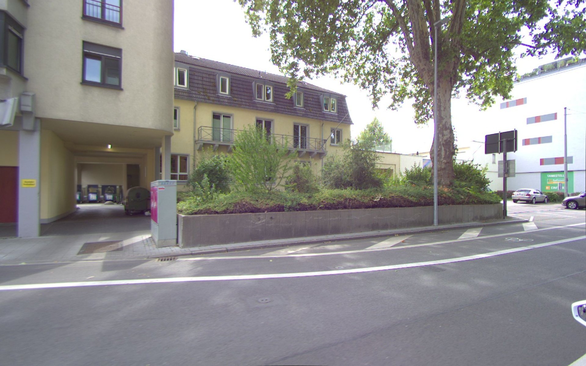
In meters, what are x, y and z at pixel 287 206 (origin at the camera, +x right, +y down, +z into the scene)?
(-0.26, 0.70, 10.08)

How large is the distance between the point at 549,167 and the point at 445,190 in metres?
36.5

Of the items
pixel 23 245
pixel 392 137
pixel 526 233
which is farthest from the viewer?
pixel 392 137

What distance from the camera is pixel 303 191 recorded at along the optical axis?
38.1 feet

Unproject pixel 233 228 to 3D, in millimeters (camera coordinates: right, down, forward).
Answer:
(-1805, 1229, 8839)

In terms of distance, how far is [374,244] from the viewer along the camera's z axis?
884cm

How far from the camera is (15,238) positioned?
909cm

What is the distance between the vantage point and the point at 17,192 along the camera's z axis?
31.0 feet

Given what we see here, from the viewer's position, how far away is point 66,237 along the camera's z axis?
9.48m

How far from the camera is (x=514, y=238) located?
9.64 metres

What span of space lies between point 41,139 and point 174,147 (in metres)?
10.00

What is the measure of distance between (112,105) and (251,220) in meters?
6.58

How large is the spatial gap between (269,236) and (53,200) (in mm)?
9828

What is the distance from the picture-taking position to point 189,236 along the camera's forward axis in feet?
27.1

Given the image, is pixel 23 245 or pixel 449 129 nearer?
pixel 23 245

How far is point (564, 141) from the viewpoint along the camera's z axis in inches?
1514

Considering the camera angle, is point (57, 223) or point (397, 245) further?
point (57, 223)

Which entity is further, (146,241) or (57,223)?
(57,223)

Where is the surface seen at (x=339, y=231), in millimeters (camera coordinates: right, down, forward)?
(1590, 1591, 10844)

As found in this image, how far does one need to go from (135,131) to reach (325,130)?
18803 mm

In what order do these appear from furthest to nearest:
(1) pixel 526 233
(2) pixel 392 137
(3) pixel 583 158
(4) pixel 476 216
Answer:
(2) pixel 392 137
(3) pixel 583 158
(4) pixel 476 216
(1) pixel 526 233

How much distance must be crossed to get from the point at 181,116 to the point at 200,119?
52.7 inches

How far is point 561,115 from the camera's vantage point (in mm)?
32867
